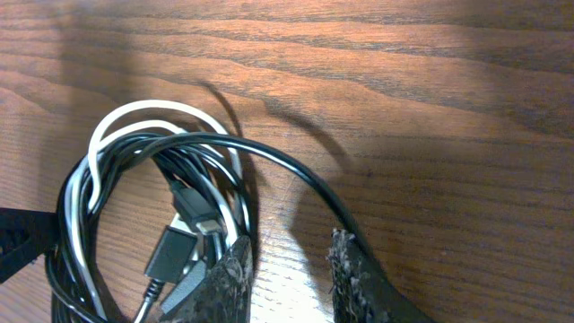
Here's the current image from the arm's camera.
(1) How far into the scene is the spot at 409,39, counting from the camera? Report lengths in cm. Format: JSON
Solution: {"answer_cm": 11.2}
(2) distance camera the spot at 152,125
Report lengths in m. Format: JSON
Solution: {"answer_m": 0.143}
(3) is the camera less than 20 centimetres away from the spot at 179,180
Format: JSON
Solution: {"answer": true}
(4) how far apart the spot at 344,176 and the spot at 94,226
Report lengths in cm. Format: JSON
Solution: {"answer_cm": 13.1}
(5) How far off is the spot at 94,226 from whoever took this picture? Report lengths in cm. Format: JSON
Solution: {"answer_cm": 15.1}
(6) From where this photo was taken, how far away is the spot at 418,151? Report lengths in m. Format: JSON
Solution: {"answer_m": 0.106}
